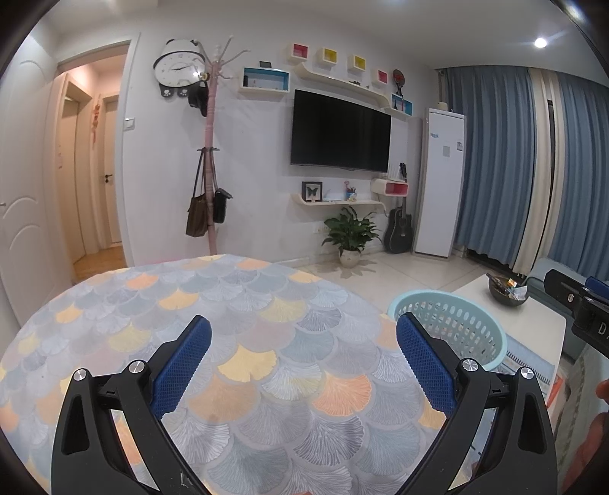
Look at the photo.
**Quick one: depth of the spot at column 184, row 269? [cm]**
35.0

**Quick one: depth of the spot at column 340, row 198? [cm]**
207.5

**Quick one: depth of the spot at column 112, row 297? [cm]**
25.3

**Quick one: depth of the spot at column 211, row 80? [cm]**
108.0

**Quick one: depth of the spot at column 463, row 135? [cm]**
186.9

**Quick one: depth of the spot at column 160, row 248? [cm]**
150.3

